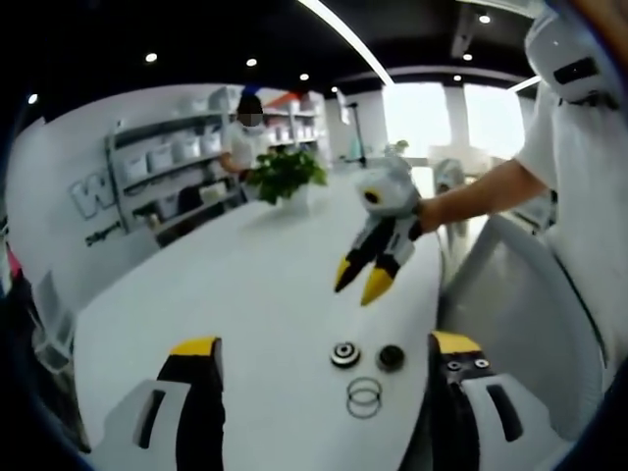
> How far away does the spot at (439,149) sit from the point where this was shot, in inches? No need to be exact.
161 inches.
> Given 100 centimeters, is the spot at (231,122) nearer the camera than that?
Nope.
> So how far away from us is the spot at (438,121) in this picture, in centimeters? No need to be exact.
382 centimeters.
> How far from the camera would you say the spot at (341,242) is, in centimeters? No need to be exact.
62 centimeters.
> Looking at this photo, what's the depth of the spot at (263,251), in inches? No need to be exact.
26 inches.
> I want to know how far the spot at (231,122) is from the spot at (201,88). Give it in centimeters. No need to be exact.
86 centimeters.
